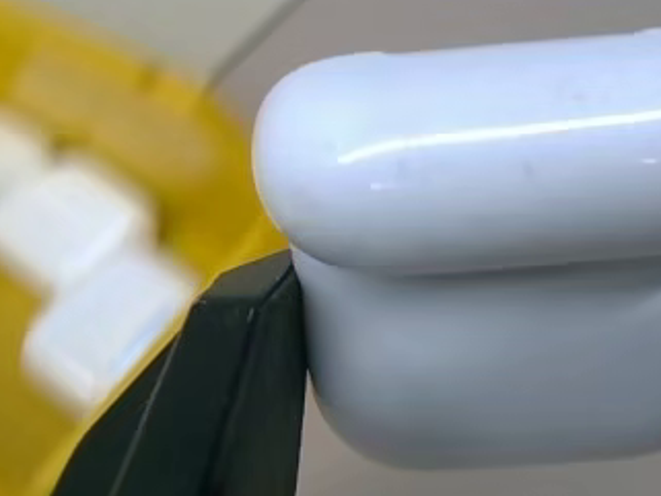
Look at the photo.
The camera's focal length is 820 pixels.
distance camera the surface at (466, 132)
7.0 cm
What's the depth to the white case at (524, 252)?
7.6 cm
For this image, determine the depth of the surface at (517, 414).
8.8 cm
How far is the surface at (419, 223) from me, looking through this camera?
7.4 cm
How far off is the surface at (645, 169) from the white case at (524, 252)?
1.4 cm
